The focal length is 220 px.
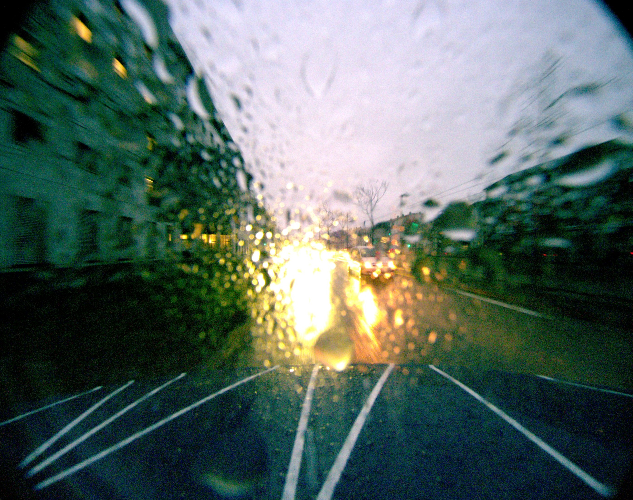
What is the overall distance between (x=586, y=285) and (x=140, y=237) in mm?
20974

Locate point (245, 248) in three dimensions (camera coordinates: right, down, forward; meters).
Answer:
(-16.72, -0.91, 51.47)

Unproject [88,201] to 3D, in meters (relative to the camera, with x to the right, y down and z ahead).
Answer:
(-12.55, -2.77, 12.15)

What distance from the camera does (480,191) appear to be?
2218 centimetres

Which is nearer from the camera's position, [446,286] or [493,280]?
[493,280]

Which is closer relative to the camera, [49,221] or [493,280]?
[493,280]

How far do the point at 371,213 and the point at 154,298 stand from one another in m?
17.4

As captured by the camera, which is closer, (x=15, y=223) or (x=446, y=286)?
(x=446, y=286)

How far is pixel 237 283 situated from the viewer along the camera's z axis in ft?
33.0

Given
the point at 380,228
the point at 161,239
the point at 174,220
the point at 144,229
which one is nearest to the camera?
the point at 174,220

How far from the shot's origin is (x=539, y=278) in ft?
21.3

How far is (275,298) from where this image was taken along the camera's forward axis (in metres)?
7.75

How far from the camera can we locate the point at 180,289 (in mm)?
7186

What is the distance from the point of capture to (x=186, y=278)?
964 centimetres

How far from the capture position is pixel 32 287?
6.91 m

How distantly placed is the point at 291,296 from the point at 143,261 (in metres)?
14.8

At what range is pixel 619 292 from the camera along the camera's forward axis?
5.89 feet

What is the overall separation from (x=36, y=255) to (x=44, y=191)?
2895 mm

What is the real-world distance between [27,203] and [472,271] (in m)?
18.4

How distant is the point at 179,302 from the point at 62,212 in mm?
10777

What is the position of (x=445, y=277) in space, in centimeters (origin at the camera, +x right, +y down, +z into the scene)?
(541, 105, 943)

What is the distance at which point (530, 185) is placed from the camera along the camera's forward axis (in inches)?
1551

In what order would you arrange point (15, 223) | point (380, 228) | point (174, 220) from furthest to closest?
point (380, 228) > point (15, 223) > point (174, 220)
